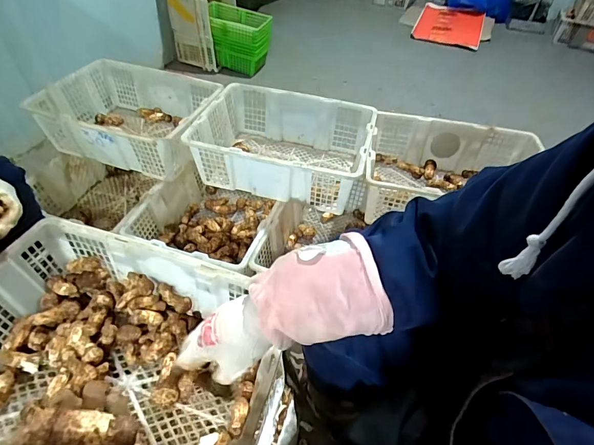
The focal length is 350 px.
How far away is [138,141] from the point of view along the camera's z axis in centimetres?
94.3

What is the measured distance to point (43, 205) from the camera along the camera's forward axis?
1.111 meters

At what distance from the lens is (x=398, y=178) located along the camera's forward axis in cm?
112.0

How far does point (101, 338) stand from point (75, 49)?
128.8 centimetres

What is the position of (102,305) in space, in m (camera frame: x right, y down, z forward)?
(-0.338, 0.145, 0.616)

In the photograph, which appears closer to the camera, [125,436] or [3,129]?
[125,436]

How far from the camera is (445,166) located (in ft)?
3.751

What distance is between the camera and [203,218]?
1161 mm

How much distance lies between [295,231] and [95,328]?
65.0 centimetres

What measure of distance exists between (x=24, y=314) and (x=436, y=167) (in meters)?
1.111

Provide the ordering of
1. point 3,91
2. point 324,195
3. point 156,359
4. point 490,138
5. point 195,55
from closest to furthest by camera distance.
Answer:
point 156,359, point 324,195, point 490,138, point 3,91, point 195,55

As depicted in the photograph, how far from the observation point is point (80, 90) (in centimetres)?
118.3

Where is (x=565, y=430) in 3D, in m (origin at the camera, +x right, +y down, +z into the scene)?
(0.118, 0.092, 0.156)

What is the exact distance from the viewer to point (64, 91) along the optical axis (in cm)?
112.3

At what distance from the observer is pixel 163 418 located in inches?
22.37

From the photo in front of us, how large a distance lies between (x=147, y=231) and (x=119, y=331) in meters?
0.454

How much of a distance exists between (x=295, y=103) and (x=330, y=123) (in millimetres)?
127

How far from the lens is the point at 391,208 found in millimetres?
923

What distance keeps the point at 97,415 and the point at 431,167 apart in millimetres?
1069

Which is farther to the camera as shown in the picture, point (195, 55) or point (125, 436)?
point (195, 55)

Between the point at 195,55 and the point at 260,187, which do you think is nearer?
the point at 260,187

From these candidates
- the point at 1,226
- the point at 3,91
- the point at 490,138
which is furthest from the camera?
the point at 3,91

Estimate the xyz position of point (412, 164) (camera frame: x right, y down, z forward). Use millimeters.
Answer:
(375, -188, 1145)
